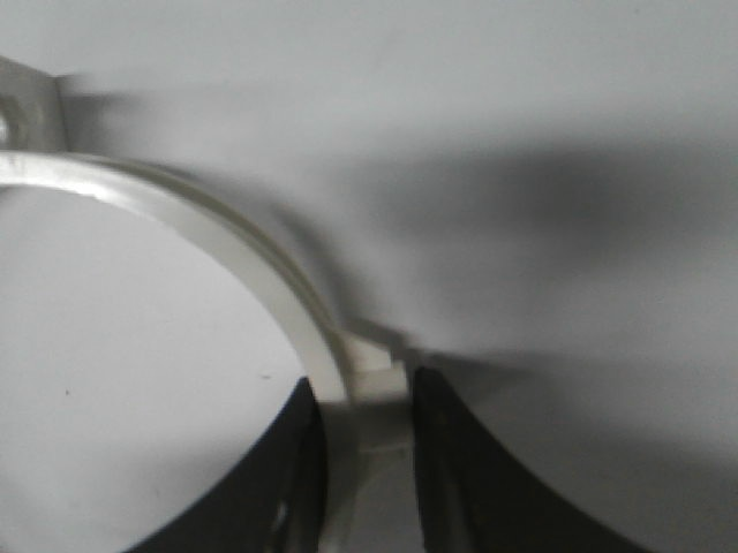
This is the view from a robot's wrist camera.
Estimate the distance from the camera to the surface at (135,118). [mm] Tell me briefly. Looks like 133 mm.
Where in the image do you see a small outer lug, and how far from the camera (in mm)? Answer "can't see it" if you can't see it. (376,368), 109 mm
